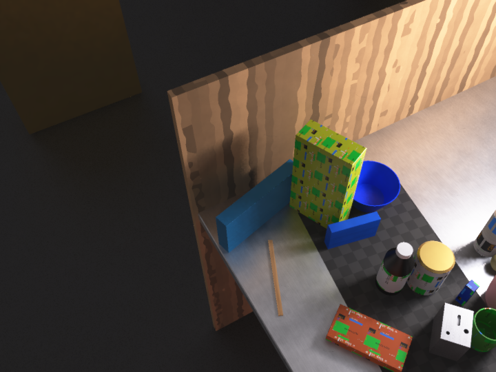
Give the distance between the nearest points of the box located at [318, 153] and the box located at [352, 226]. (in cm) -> About 0.9 cm.
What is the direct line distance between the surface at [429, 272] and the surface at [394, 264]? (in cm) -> About 7.3 cm.
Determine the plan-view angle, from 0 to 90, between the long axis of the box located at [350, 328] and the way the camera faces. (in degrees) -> About 61 deg.
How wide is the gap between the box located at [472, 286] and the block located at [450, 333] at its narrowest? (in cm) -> About 4.6 cm.
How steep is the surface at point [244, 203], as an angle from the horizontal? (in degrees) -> About 0 deg.
